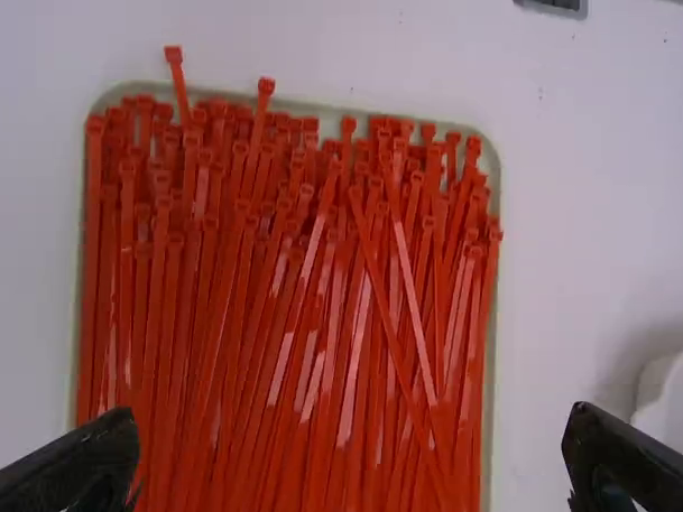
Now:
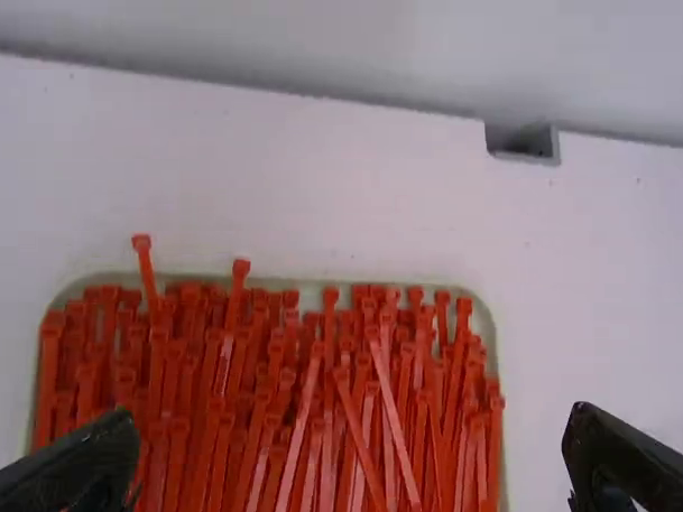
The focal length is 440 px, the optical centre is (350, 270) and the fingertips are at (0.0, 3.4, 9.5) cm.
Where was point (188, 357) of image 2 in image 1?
[218, 164]
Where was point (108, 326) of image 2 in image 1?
[144, 133]
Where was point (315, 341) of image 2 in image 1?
[332, 161]
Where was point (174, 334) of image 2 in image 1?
[204, 143]
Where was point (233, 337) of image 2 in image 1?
[258, 151]
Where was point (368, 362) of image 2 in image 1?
[380, 185]
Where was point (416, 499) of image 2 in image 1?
[416, 308]
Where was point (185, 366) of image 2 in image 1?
[215, 172]
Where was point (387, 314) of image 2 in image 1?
[401, 141]
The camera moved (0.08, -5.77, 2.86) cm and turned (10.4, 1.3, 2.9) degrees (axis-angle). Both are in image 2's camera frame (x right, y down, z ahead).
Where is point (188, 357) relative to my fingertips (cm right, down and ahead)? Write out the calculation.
In image 1: (218, 164)
Lens distortion: small
Without the rotation = (218, 164) rotated by (-10.4, -1.3, -2.9) degrees = (207, 252)
Parallax in y = 252 - 357 = -105 px
Pixels from centre = 252 - 270 = -18 px
Depth = (focal length · move down - pixels from centre · move ahead) / parallax = (440 · (-5.77) - (-18) · 2.86) / (-105) = (-2538.8 - (-51.48)) / (-105) = -2487.32 / (-105) = 23.7 cm
Right of the camera = (x - centre x) · depth / focal length = (188 - 350) · 23.7 / 440 = -8.7 cm
Down from the camera = (y - centre y) · depth / focal length = (357 - 270) · 23.7 / 440 = 4.7 cm
Offset = (right, down, depth) - fingertips = (-8.7, 4.7, 23.7) - (0.0, 3.4, 9.5) = (-8.7, 1.3, 14.2) cm
Between the fingers? no
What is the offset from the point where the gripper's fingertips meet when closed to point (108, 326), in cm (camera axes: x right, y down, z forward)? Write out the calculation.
In image 1: (144, 133)
Lens distortion: small
Without the rotation = (144, 133) rotated by (-10.4, -1.3, -2.9) degrees = (135, 226)
Parallax in y = 226 - 326 = -100 px
Pixels from centre = 226 - 270 = -44 px
Depth = (focal length · move down - pixels from centre · move ahead) / parallax = (440 · (-5.77) - (-44) · 2.86) / (-100) = (-2538.8 - (-125.84)) / (-100) = -2412.96 / (-100) = 24.1 cm
Right of the camera = (x - centre x) · depth / focal length = (108 - 350) · 24.1 / 440 = -13.3 cm
Down from the camera = (y - centre y) · depth / focal length = (326 - 270) · 24.1 / 440 = 3.1 cm
Offset = (right, down, depth) - fingertips = (-13.3, 3.1, 24.1) - (0.0, 3.4, 9.5) = (-13.3, -0.3, 14.6) cm
Between the fingers? no
